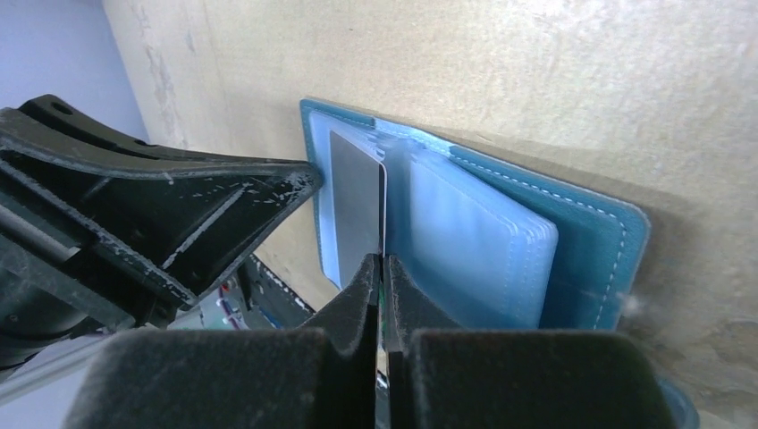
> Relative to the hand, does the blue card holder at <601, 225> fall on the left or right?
right
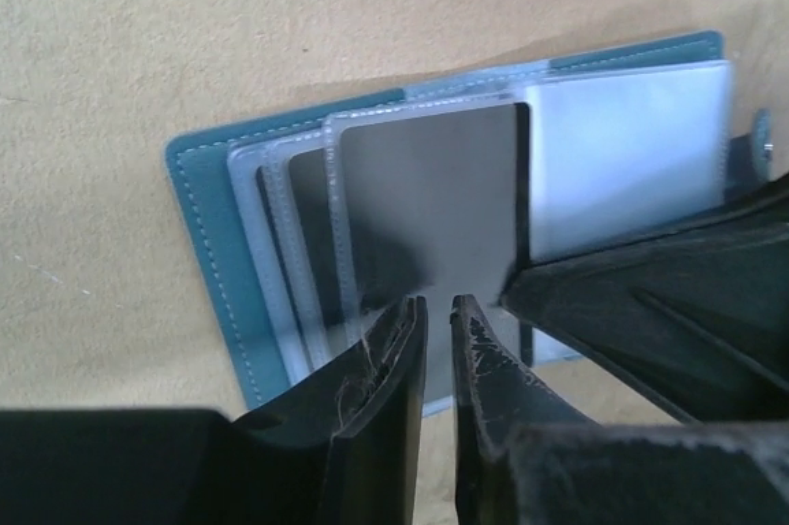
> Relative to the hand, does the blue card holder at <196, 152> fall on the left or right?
left
